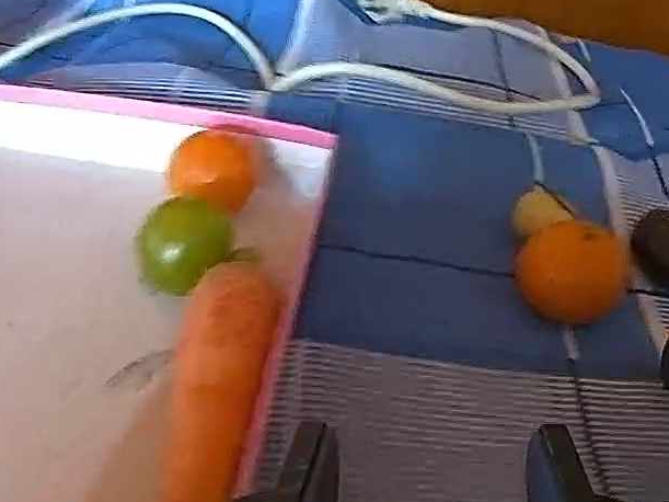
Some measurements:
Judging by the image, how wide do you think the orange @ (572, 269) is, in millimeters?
I'd estimate 41 millimeters.
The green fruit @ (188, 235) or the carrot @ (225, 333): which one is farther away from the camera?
The more distant is the green fruit.
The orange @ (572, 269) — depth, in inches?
Maybe 9.3 inches.
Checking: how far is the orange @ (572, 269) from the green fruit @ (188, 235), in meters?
Looks like 0.131 meters.
